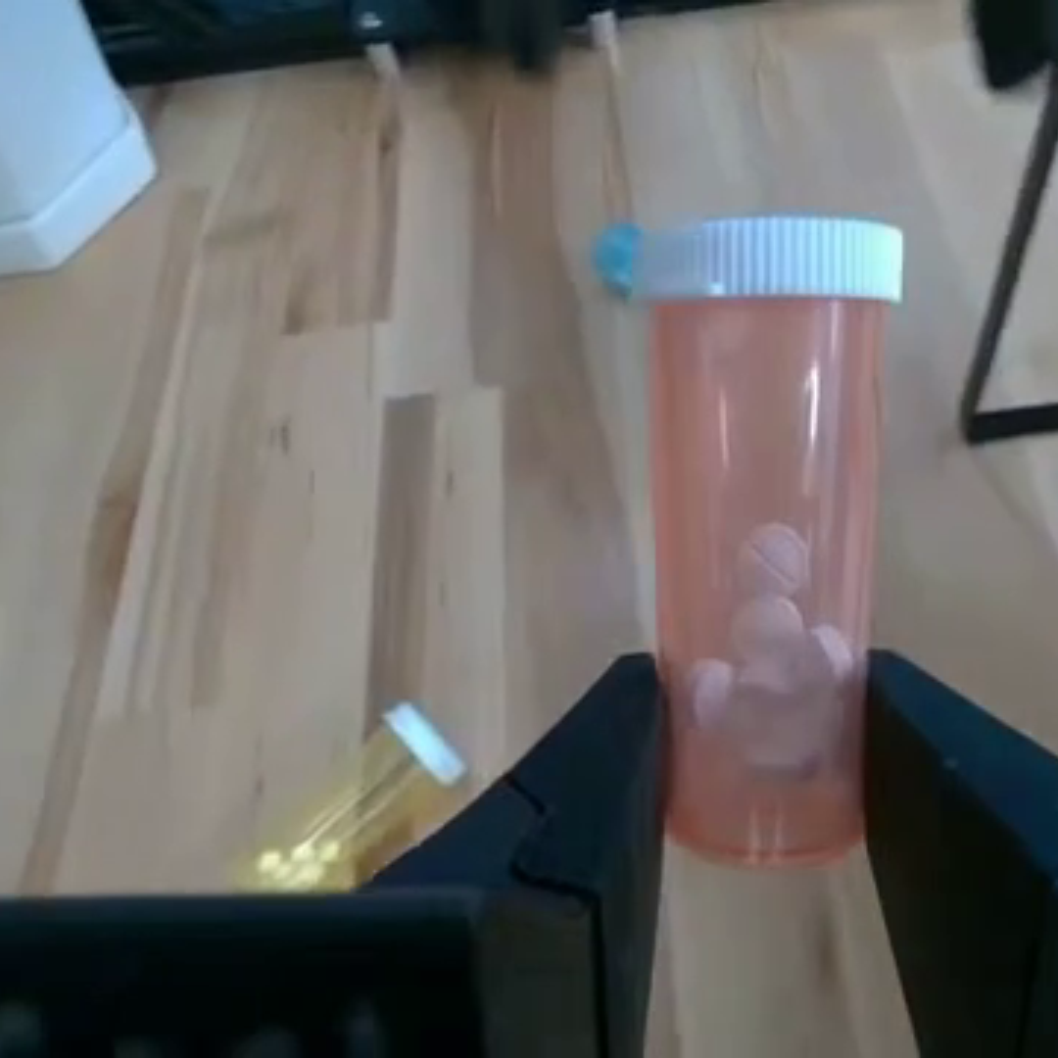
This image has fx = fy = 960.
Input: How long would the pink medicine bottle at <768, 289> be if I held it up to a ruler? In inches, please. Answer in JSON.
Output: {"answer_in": 2.5}
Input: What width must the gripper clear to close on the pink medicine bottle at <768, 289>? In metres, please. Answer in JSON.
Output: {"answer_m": 0.023}
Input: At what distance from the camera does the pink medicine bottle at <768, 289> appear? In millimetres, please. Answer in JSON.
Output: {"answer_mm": 90}
